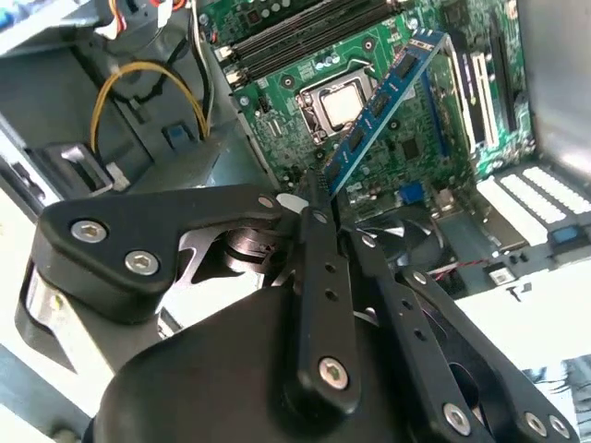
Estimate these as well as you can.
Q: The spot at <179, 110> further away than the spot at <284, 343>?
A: Yes
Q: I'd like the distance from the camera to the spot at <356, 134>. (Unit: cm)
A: 16.2 cm
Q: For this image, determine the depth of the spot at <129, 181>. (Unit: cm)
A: 30.4 cm
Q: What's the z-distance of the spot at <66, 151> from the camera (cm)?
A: 21.1 cm
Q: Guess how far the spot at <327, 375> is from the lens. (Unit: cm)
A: 6.5 cm
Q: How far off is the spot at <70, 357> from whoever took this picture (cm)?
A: 7.5 cm
